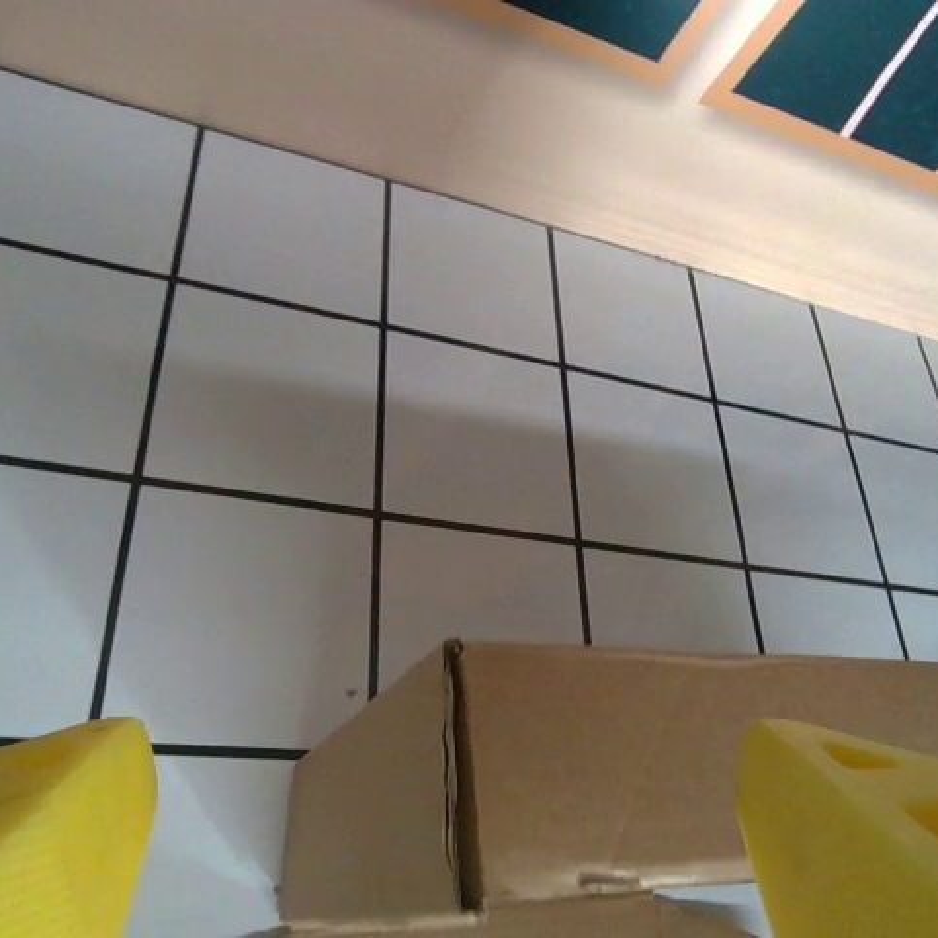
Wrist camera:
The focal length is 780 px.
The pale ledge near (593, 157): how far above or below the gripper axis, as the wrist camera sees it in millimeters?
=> 41 mm up.
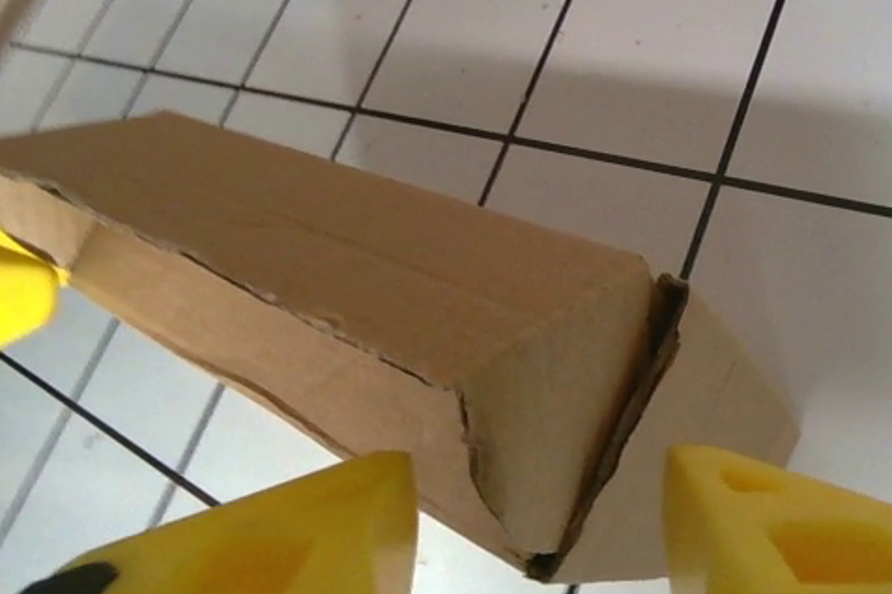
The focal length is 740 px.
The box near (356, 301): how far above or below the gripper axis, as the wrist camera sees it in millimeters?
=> 16 mm up.
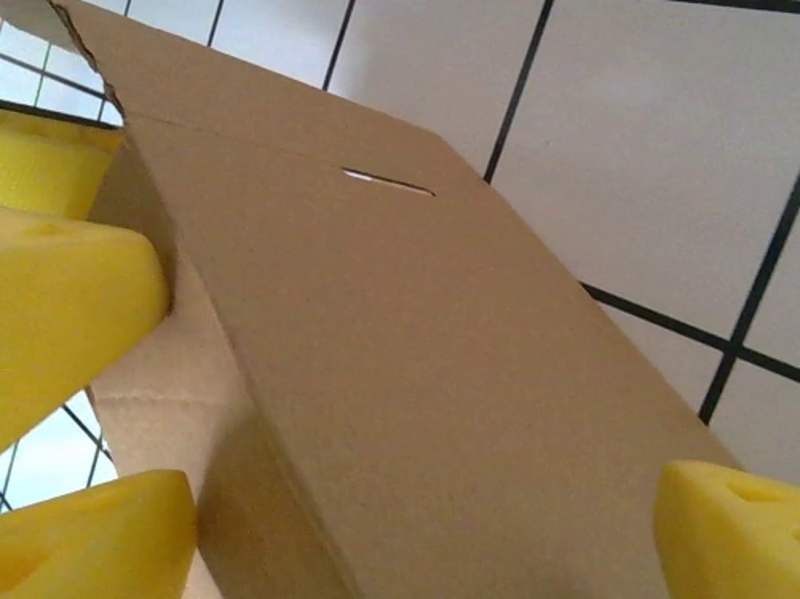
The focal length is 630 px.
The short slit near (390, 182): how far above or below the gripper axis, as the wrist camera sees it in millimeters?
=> 15 mm up.
